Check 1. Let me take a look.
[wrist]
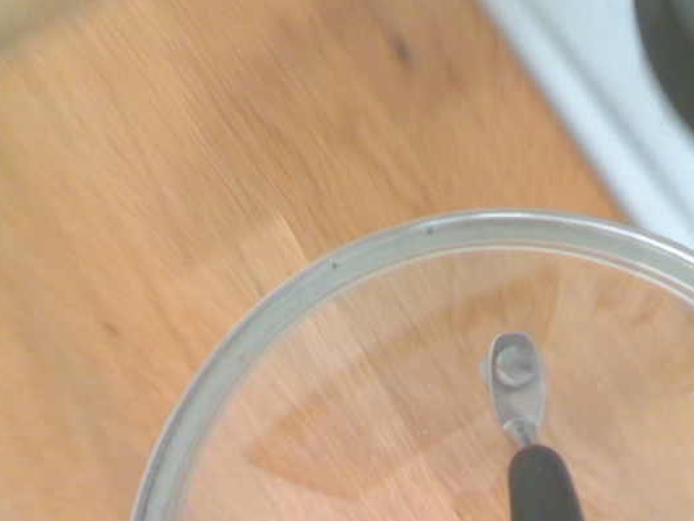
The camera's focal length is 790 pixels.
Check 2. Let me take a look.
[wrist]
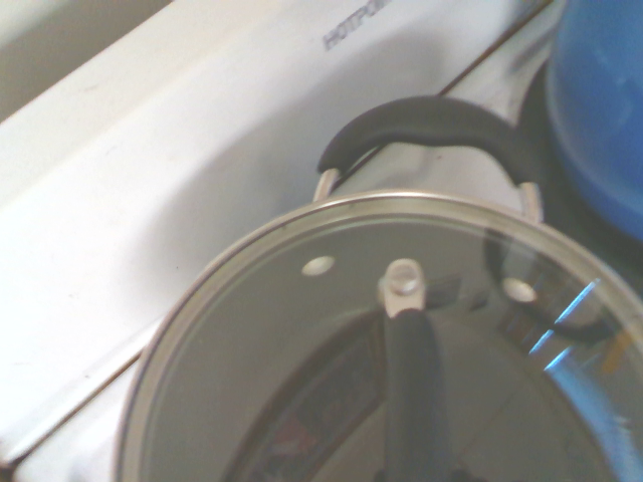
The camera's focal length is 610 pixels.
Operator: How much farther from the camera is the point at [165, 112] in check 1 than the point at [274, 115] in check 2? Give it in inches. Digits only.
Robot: 1.8
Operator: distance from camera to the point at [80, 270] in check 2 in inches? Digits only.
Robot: 9.6
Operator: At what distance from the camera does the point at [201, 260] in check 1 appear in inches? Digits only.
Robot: 11.6
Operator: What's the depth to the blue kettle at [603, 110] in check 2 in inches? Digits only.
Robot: 10.2
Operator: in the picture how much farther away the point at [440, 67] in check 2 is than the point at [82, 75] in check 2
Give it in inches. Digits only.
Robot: 3.7
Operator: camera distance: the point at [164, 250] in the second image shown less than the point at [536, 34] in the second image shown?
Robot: yes
